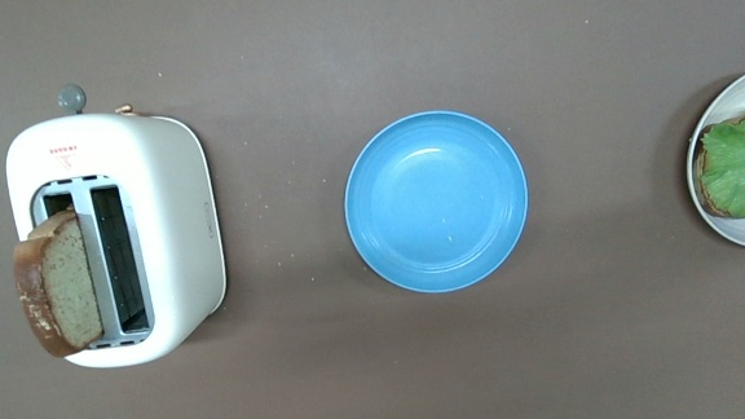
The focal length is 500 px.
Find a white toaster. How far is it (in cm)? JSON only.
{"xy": [132, 171], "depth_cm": 41.4}
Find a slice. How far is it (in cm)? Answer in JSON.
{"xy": [54, 286], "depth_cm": 37.8}
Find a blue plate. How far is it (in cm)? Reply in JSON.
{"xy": [436, 186], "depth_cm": 56.0}
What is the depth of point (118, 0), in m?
0.538
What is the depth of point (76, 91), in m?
0.422
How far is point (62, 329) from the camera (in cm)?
38.0
